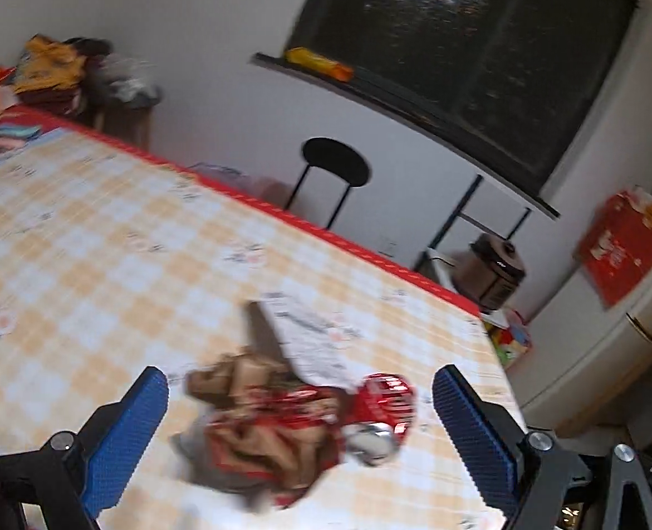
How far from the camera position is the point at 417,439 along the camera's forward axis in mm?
389

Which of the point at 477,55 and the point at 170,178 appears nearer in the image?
the point at 170,178

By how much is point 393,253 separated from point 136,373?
147.4cm

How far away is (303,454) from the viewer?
0.819 ft

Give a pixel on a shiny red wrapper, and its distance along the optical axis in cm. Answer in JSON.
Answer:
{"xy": [380, 403], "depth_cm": 35.6}

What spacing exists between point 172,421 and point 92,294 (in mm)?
187

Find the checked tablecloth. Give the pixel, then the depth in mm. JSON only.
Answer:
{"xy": [79, 264], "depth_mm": 365}

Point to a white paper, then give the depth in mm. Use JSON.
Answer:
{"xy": [305, 338], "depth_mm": 402}

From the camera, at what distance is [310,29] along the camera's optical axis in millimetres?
1150

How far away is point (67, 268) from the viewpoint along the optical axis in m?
0.351

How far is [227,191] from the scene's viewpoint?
644 mm

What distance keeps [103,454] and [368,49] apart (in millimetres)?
1489

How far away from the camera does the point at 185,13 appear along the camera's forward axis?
982 millimetres

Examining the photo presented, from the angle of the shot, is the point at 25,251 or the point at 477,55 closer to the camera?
the point at 25,251

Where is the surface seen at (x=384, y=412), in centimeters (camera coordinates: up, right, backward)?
(-16.2, 6.7, -35.2)

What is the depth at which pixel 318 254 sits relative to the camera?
60.8cm

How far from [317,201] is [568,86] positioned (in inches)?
56.36

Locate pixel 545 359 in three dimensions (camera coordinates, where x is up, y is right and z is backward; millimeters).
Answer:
(-483, 1181, -1507)

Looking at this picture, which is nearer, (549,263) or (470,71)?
(470,71)

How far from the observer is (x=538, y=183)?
59.60 inches
